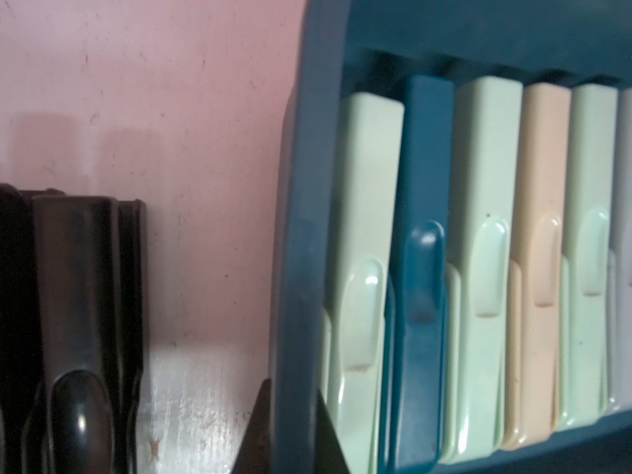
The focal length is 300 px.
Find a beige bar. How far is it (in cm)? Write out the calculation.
Position in the image: (543, 132)
Edges: (527, 445), (544, 83)
Apparent size = sqrt((544 - 527)^2 + (445 - 83)^2) = 362 px
Actual size: about 14.1 cm
Distance from the camera = focal length * actual size / apparent size = 300 * 14.1 / 362 = 11.7 cm
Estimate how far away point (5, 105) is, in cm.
10.6
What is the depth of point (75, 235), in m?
0.08
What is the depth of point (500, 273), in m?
0.12
